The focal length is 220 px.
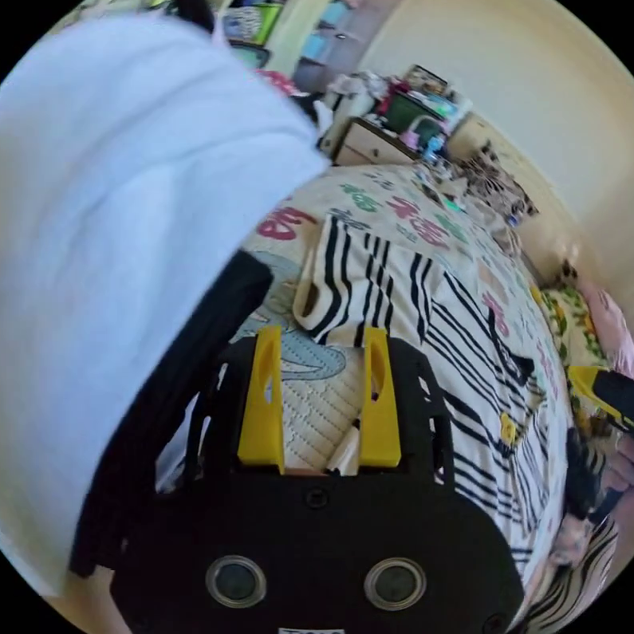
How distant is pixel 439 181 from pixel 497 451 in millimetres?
1441

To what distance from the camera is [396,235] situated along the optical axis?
17.96 inches

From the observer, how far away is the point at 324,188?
451 mm

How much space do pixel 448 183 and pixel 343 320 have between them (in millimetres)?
1347

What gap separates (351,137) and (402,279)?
5.524ft

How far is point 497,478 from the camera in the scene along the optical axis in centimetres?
23.9

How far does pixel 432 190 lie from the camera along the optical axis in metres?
0.934

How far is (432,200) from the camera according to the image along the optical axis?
82.1 centimetres

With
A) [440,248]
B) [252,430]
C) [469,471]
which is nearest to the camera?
[252,430]

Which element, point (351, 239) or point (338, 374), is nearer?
point (338, 374)

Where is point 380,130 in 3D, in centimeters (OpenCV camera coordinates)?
(46.4, -139.6, 129.5)

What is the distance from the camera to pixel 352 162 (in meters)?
1.495

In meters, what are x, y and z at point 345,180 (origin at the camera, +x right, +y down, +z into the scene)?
(0.074, -0.360, 0.529)

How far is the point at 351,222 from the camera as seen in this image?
0.409 meters

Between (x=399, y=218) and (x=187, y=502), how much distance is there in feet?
2.078

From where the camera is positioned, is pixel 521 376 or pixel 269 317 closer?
pixel 269 317

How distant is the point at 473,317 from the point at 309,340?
39.2 centimetres

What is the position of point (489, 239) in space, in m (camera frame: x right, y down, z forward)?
(0.989, -0.455, 1.022)

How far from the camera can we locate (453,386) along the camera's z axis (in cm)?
29.5

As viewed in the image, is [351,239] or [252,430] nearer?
[252,430]

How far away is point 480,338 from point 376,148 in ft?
5.299

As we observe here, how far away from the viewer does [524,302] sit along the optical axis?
760 mm

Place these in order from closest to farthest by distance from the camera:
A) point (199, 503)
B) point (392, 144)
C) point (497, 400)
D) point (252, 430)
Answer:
point (199, 503) < point (252, 430) < point (497, 400) < point (392, 144)
